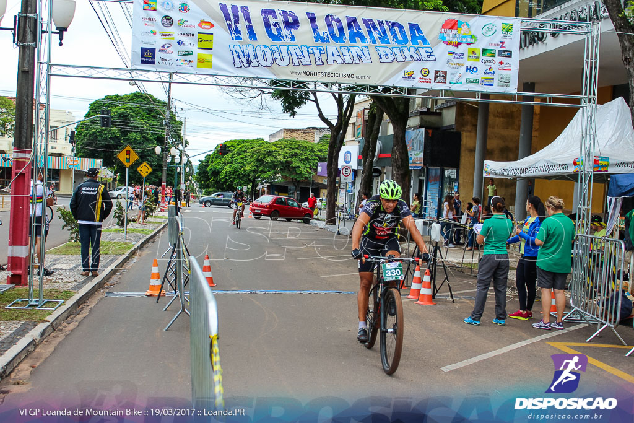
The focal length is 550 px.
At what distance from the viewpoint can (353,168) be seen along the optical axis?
38.5 m

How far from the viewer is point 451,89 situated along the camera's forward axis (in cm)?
1037

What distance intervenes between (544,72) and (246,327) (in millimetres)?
14774

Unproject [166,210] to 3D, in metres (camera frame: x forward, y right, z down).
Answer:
(38.62, -10.62, -0.09)

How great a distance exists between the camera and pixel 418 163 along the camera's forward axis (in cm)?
2605

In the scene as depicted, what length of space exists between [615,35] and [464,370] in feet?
35.8

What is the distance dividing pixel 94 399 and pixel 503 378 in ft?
12.5

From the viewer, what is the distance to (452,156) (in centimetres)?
2534

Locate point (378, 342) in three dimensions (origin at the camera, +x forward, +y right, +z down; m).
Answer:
(6.64, 0.75, 1.58)

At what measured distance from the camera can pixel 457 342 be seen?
22.3ft

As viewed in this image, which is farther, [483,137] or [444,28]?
[483,137]

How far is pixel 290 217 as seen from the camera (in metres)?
34.6

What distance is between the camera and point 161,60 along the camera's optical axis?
32.4 feet

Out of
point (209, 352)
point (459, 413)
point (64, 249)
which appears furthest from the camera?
point (64, 249)

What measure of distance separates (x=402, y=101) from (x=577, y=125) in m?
7.18

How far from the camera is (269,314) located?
7.95 metres

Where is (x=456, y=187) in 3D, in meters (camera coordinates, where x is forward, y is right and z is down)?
(25.36, 6.46, -1.12)

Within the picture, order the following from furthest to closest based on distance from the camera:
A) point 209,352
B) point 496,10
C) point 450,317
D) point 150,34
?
1. point 496,10
2. point 150,34
3. point 450,317
4. point 209,352

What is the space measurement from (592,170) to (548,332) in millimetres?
3164

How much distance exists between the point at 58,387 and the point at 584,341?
20.5 feet

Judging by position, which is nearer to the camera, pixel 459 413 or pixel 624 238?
pixel 459 413

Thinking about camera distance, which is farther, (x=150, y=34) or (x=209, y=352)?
(x=150, y=34)

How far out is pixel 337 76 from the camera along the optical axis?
407 inches
